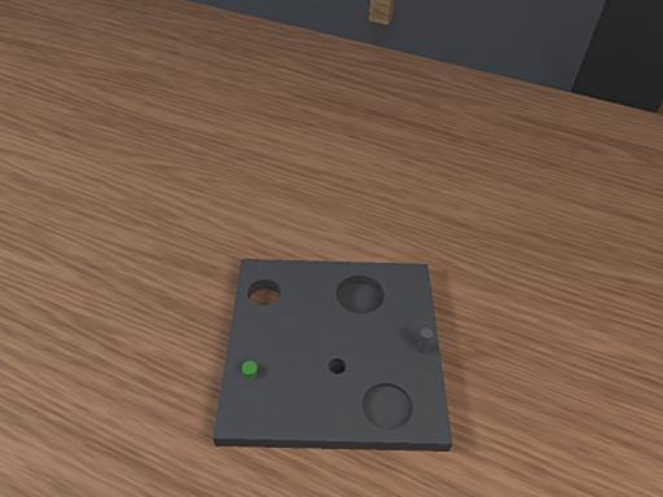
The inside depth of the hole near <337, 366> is 1.1 cm.
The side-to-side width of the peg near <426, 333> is 1.0 cm.
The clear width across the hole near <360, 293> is 4.4 cm.
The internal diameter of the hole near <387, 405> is 3.9 cm.
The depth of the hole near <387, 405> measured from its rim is 0.5 cm.
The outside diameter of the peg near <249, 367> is 1.2 cm.
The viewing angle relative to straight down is 43°.
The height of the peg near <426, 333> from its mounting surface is 2.3 cm.
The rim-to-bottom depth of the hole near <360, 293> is 1.2 cm.
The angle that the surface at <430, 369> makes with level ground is 0°.
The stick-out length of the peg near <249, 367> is 0.7 cm.
